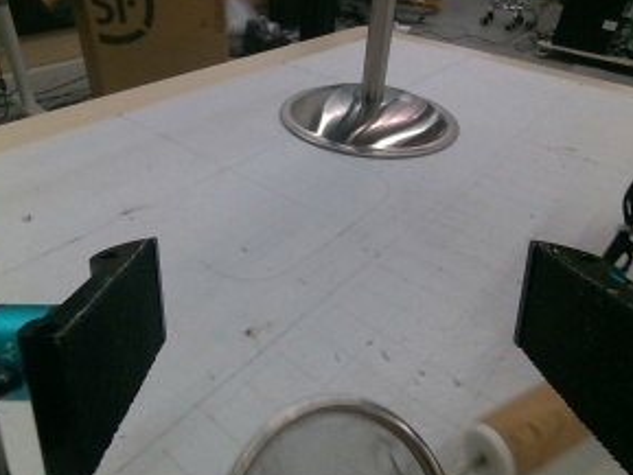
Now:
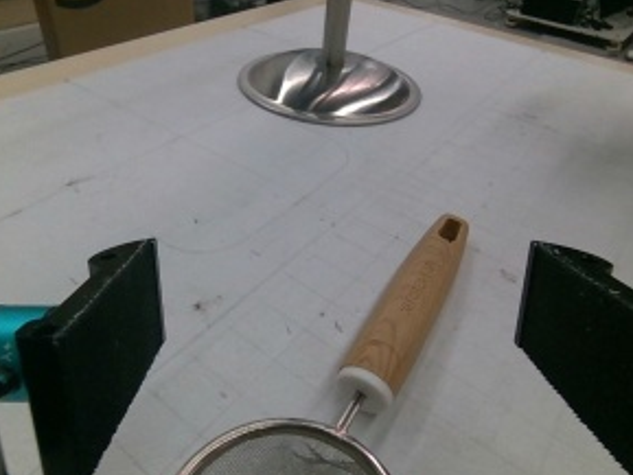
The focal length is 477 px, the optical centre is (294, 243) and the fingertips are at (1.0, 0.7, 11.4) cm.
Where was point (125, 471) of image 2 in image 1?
out of view
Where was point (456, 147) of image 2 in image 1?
[496, 180]
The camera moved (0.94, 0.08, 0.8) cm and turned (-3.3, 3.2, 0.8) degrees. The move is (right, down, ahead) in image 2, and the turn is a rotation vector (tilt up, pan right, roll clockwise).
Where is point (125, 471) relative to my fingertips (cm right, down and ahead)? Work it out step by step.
Same point in image 1: out of view, so can't triangulate
Depth by eye ≈ 14.8 cm
Right of the camera = (x - centre x) * depth / focal length = (125 - 294) * 14.8 / 477 = -5.2 cm
Down from the camera = (y - centre y) * depth / focal length = (471 - 243) * 14.8 / 477 = 7.1 cm
Offset = (right, down, depth) - fingertips = (-5.2, 7.1, 14.8) - (1.0, 0.7, 11.4) = (-6.2, 6.4, 3.4) cm
Would closing now pinch that exact spot? no
